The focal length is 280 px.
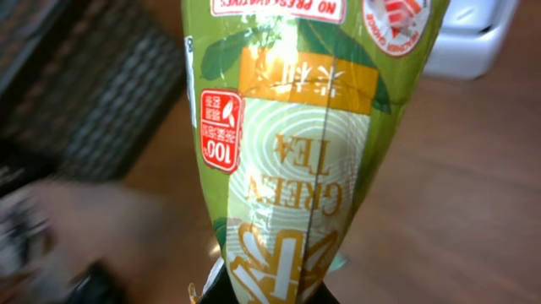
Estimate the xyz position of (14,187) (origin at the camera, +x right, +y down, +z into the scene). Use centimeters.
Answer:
(-21.0, 3.0, 22.5)

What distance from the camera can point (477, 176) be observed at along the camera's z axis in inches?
13.02

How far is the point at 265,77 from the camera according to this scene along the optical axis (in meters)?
0.057

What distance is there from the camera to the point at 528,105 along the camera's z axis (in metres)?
0.329

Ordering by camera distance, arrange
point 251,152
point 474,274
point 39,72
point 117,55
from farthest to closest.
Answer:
point 117,55
point 39,72
point 474,274
point 251,152

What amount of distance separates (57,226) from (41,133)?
41.3cm

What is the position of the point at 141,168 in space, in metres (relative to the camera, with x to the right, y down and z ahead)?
(-0.289, 0.040, 0.625)

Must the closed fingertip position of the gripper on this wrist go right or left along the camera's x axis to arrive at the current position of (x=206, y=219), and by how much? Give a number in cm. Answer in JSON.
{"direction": "left", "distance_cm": 11.1}

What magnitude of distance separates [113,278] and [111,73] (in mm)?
408

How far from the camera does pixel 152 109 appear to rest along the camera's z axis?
55.4 centimetres

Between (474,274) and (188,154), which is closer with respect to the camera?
(474,274)

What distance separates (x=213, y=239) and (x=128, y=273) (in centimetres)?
21.4

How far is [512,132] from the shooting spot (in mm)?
328

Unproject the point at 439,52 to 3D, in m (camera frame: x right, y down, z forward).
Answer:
(0.237, -0.136, 0.376)

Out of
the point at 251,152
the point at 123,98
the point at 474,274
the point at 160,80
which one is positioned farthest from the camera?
the point at 160,80

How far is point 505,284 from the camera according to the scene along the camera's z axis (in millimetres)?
291

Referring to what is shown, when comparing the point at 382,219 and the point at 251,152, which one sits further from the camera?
the point at 382,219

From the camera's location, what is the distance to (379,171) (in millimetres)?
385

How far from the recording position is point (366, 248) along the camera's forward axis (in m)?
0.363

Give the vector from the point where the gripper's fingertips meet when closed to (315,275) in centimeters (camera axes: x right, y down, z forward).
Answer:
(1.1, -0.7, -3.3)

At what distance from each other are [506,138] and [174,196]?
537 millimetres

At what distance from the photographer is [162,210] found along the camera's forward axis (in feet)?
1.817

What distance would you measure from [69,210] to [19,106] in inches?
16.79

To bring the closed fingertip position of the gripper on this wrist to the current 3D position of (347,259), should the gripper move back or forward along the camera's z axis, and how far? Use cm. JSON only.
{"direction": "forward", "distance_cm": 27.4}

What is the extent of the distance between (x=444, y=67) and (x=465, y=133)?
0.331 feet

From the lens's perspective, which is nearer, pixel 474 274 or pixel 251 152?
pixel 251 152

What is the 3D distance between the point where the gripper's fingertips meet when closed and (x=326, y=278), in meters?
0.322
